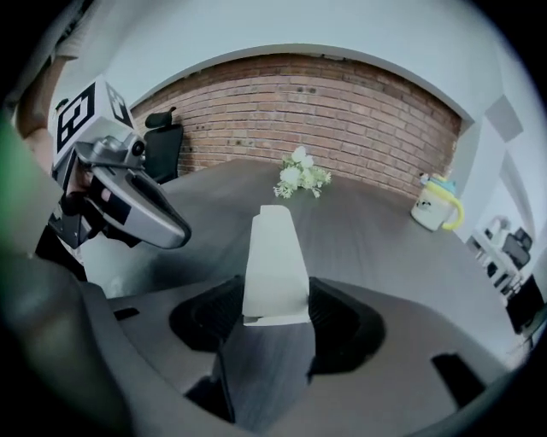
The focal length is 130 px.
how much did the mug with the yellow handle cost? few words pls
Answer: Can't tell from the photo.
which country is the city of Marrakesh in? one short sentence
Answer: Marrakesh is in Morocco.
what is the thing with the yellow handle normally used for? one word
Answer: Drinking
Which object has the greater depth, the spot at pixel x=273, y=256 or the black chair at pixel x=163, y=136?
Answer: the black chair
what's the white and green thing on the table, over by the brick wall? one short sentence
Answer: It's a small bunch of white flowers with green leaves.
Estimate the camera's range to point x=291, y=145. Measure in millimeters.
Answer: 736 mm
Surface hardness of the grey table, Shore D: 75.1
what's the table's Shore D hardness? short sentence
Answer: The table's hardness is 75.1 Shore D.
